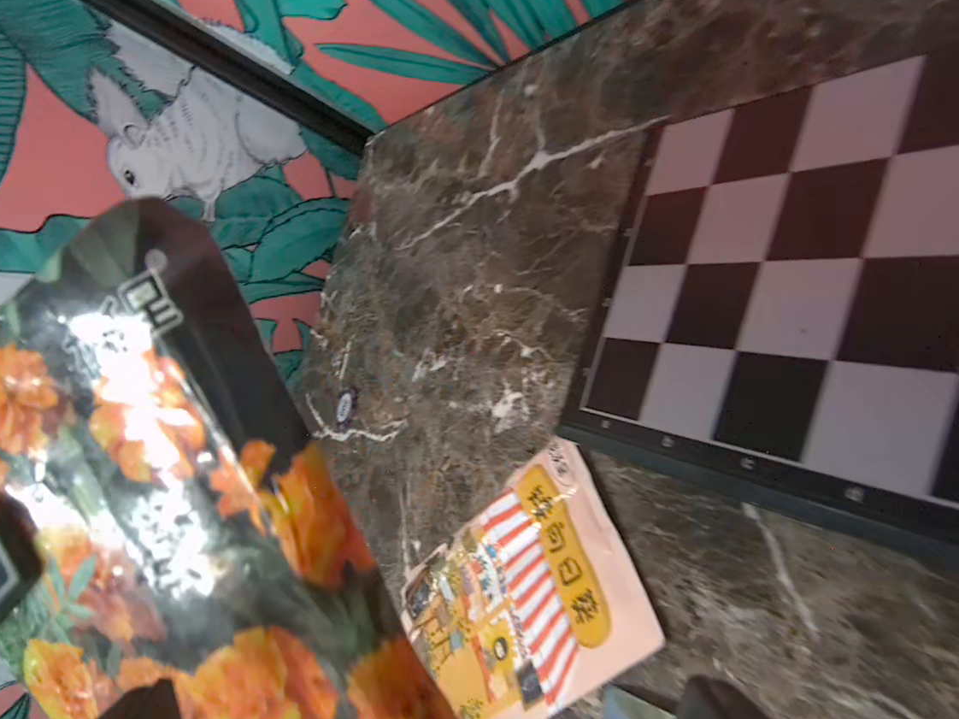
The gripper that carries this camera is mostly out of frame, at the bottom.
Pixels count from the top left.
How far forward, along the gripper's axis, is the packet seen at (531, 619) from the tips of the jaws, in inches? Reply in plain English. In the gripper's forward direction, the gap from the tips to the packet seen at (531, 619) measures 6 in.
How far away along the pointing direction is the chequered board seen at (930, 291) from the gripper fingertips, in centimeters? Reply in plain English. The chequered board seen at (930, 291) lies ahead of the gripper tips, along the gripper axis, by 10 cm.
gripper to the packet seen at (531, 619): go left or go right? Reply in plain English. To grasp the packet seen at (531, 619), the jaws have to slide right.
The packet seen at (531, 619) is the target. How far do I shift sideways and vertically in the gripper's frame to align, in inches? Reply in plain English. Aligning the claw with the packet seen at (531, 619) in the end effector's frame takes 2 in to the right and 6 in down.
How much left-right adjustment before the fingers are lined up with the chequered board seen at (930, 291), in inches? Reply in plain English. The left-right offset of the chequered board seen at (930, 291) with respect to the end effector is 6 in to the right.
